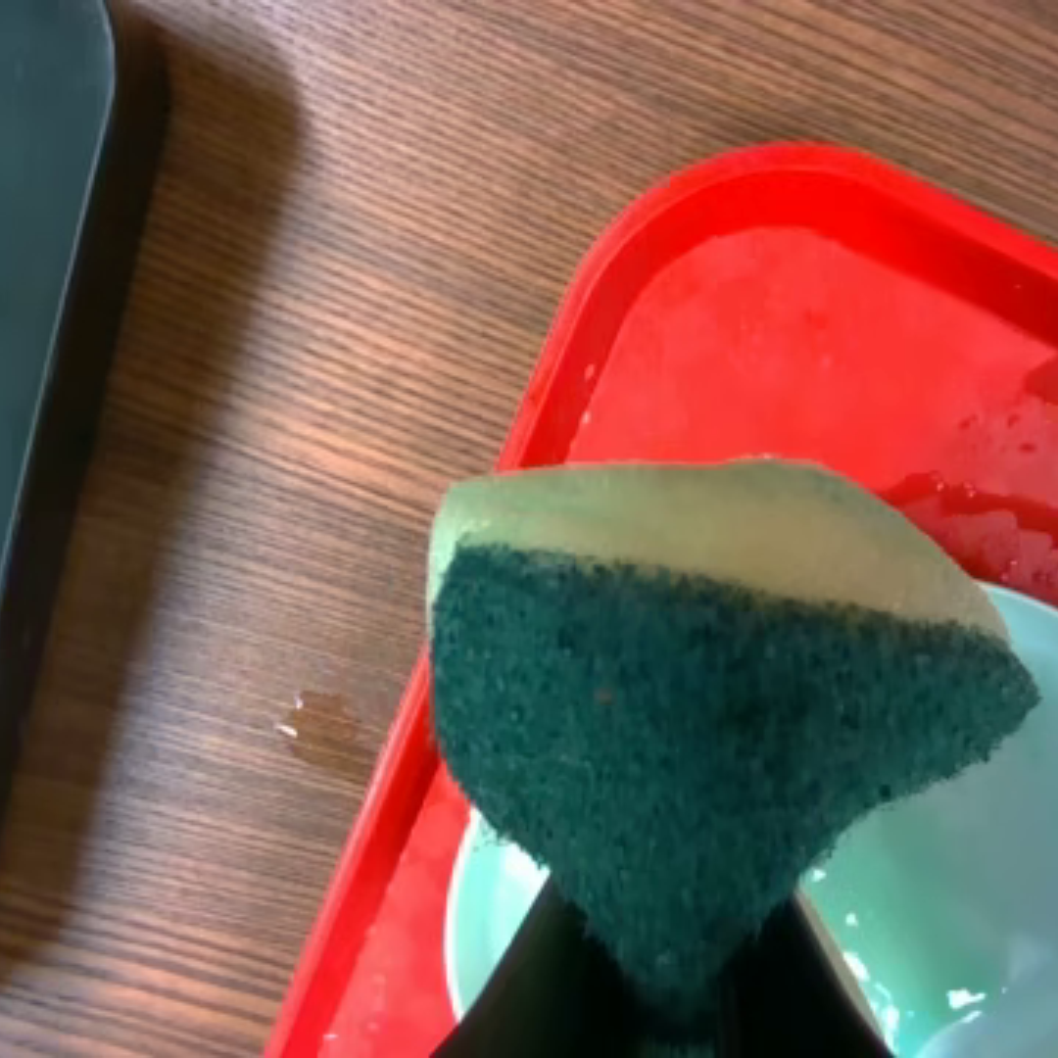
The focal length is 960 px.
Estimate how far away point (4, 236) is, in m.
0.183
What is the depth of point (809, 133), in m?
0.196
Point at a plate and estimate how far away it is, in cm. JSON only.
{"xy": [968, 886], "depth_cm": 24.3}
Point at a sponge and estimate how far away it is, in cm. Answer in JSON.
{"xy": [724, 662], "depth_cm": 6.5}
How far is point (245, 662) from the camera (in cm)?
21.5
